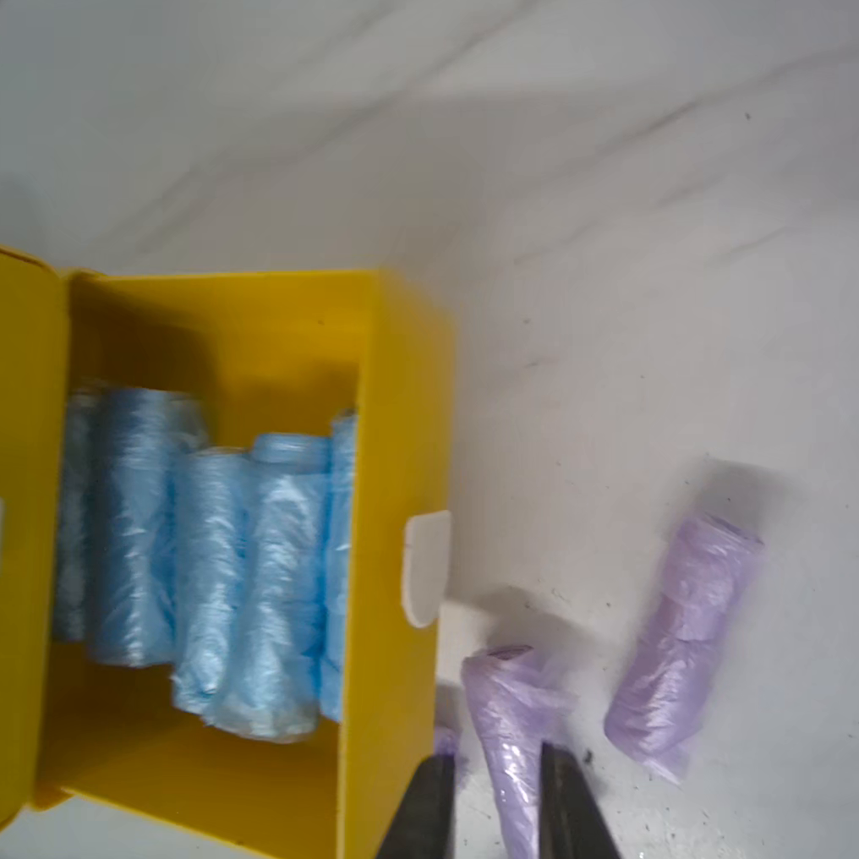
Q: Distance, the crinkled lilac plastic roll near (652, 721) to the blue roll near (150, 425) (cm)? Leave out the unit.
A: 24
